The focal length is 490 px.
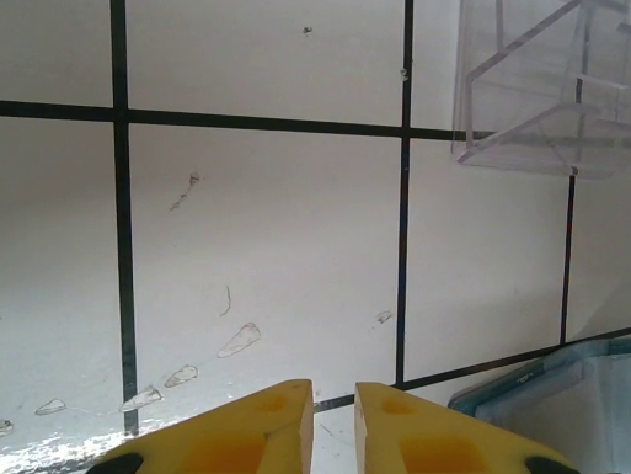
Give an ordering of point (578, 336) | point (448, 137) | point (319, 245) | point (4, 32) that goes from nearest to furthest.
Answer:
1. point (4, 32)
2. point (319, 245)
3. point (448, 137)
4. point (578, 336)

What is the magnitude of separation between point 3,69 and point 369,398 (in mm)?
120

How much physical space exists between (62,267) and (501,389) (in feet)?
0.605

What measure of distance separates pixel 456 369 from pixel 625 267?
0.123 meters

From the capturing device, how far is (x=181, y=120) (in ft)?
0.475

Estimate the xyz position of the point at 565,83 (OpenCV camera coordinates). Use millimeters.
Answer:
(114, -70, 216)

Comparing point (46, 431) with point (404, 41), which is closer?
point (46, 431)

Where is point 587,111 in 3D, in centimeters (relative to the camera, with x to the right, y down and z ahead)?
(12.9, -6.0, 22.5)

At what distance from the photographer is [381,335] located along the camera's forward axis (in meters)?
0.187

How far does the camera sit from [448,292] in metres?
0.200

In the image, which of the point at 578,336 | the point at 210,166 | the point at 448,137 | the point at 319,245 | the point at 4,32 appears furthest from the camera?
the point at 578,336

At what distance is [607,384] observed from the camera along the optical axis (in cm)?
25.0

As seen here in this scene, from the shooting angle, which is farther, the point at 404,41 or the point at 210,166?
the point at 404,41

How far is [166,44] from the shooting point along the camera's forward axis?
0.460ft

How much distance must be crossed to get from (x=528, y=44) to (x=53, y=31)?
18.0cm

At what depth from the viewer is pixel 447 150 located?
19.2 centimetres

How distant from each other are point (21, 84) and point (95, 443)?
102 mm

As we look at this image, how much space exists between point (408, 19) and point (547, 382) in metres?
0.178

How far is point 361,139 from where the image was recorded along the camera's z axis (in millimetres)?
173

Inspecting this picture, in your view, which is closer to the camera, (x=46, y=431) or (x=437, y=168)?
(x=46, y=431)

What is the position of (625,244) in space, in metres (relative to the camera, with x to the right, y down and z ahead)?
(0.166, 0.004, 0.254)

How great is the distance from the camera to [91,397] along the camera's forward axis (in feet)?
0.468

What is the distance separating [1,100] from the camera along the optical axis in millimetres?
124
